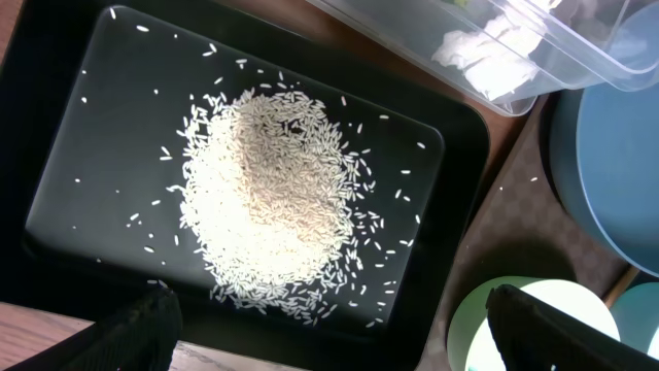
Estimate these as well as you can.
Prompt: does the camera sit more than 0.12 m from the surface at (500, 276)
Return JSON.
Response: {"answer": true}

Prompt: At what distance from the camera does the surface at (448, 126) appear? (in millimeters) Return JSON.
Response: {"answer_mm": 238}

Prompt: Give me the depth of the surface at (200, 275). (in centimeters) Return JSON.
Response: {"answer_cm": 22.3}

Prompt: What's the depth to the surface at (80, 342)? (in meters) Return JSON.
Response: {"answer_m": 0.062}

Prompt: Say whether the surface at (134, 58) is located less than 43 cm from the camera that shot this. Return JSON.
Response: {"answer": true}

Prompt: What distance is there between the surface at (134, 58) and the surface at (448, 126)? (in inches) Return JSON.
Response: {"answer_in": 8.4}

